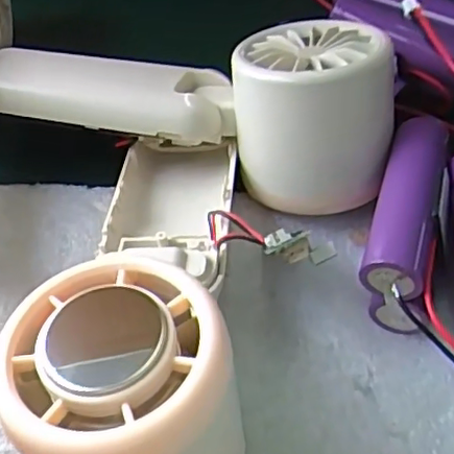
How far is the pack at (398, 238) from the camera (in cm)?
21.7
